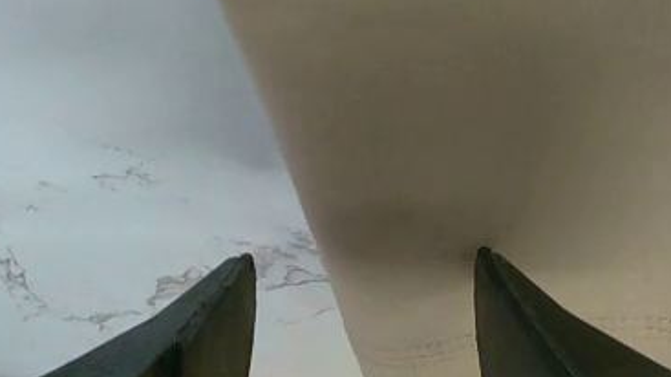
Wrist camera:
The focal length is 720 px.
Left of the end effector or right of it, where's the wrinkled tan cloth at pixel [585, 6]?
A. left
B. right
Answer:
B. right
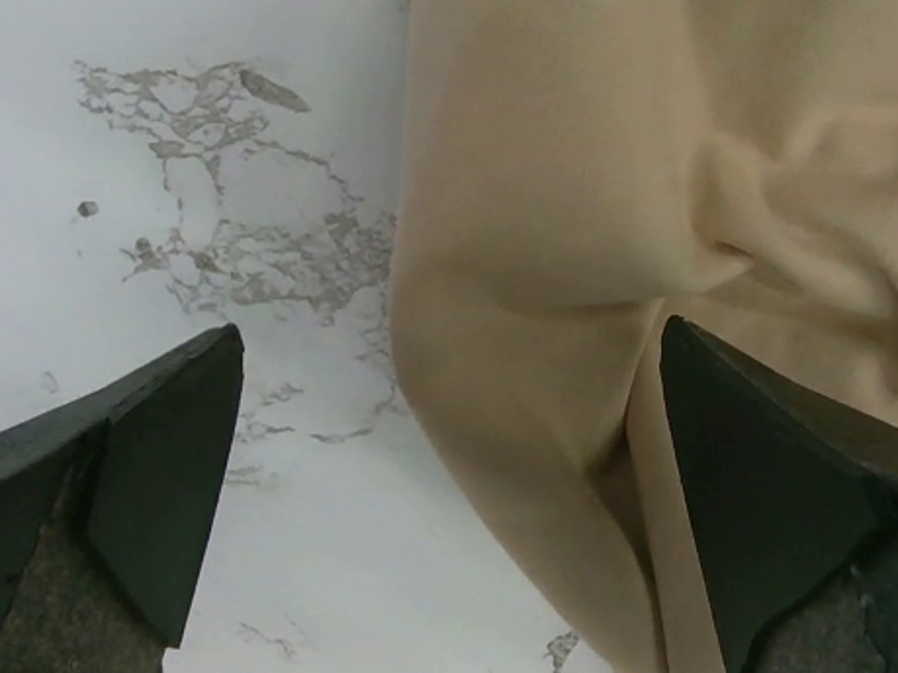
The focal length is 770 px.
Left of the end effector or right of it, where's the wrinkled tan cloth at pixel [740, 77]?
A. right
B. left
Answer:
A. right
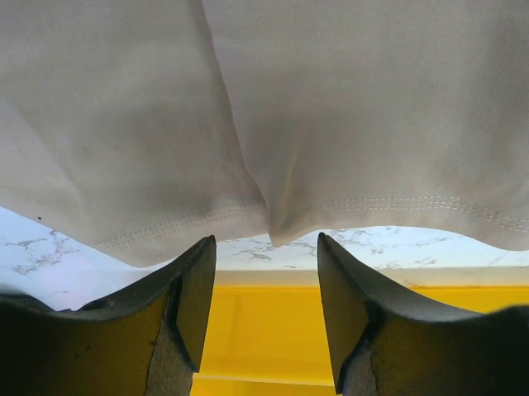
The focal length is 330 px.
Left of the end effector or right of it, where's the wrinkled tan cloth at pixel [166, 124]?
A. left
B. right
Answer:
A. left
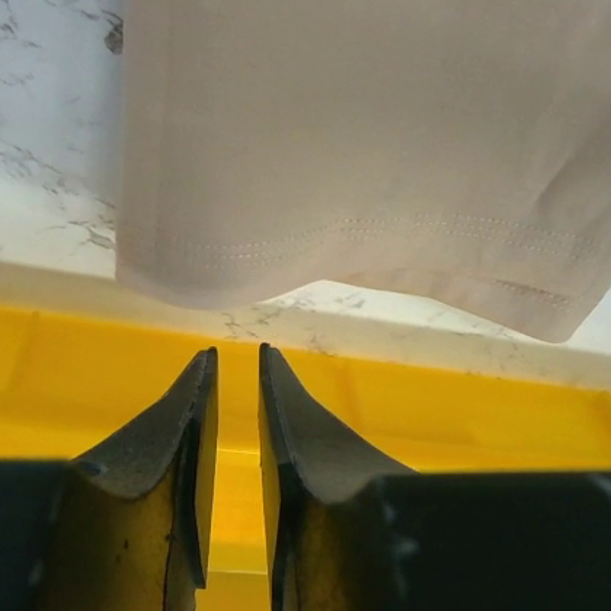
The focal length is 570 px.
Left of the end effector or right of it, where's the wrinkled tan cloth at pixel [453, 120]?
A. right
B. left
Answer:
A. right
